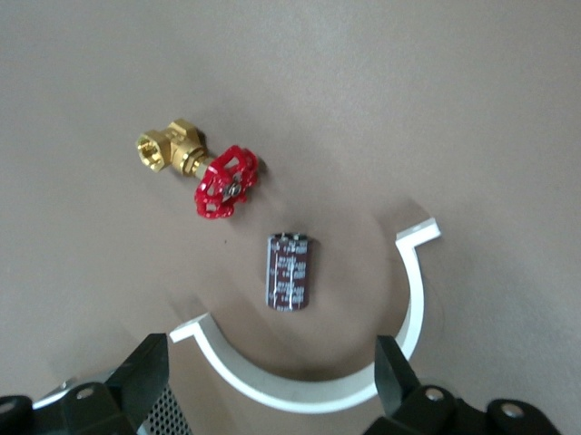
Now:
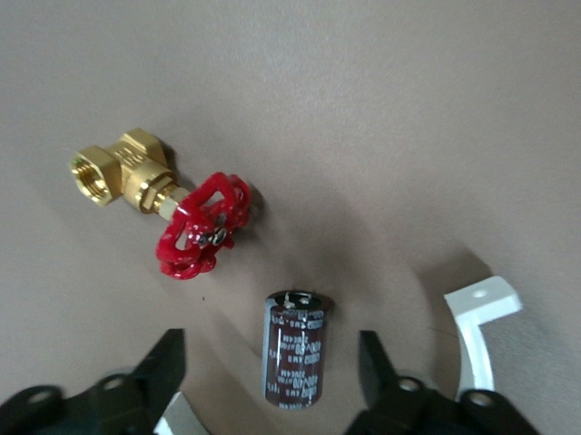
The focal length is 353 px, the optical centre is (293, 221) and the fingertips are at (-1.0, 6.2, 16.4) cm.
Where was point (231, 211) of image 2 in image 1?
[244, 173]
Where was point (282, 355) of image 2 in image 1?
[278, 272]
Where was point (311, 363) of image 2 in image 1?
[299, 278]
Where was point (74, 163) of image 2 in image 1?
[140, 141]
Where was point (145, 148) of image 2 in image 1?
[185, 131]
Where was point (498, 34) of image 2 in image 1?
[428, 47]
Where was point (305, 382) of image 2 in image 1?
[294, 291]
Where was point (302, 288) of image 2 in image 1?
[295, 231]
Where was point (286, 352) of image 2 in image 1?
[281, 269]
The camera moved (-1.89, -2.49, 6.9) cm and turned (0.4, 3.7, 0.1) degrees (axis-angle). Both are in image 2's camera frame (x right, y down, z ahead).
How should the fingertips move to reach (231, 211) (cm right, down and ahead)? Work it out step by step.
Same point in image 1: (244, 173)
Lens distortion: small
Without the rotation = (244, 173) rotated by (-0.4, -3.7, -0.1) degrees = (220, 175)
Disparity in y = 175 - 211 = -36 px
Pixels from centre = 175 - 221 = -46 px
Depth = (focal length · move down - pixels from centre · move ahead) / disparity = (353 · (-2.49) - (-46) · 6.9) / (-36) = (-878.97 - (-317.4)) / (-36) = -561.57 / (-36) = 15.6 cm
Right of the camera = (x - centre x) · depth / focal length = (231 - 293) · 15.6 / 353 = -2.7 cm
Down from the camera = (y - centre y) · depth / focal length = (211 - 221) · 15.6 / 353 = -0.4 cm
From the fingertips = (right, down, depth) - fingertips = (-2.7, -0.4, 15.6) - (-1.0, 6.2, 16.4) = (-1.7, -6.6, -0.8) cm
Between the fingers? no
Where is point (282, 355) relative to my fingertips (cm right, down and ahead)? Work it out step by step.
Same point in image 1: (278, 272)
Lens distortion: small
Without the rotation = (278, 272) rotated by (-0.4, -3.7, -0.1) degrees = (255, 275)
Disparity in y = 275 - 355 = -80 px
Pixels from centre = 275 - 221 = 54 px
Depth = (focal length · move down - pixels from centre · move ahead) / disparity = (353 · (-2.49) - 54 · 6.9) / (-80) = (-878.97 - 372.6) / (-80) = -1251.57 / (-80) = 15.6 cm
Right of the camera = (x - centre x) · depth / focal length = (282 - 293) · 15.6 / 353 = -0.5 cm
Down from the camera = (y - centre y) · depth / focal length = (355 - 221) · 15.6 / 353 = 5.9 cm
From the fingertips = (right, down, depth) - fingertips = (-0.5, 5.9, 15.6) - (-1.0, 6.2, 16.4) = (0.5, -0.3, -0.8) cm
Between the fingers? yes
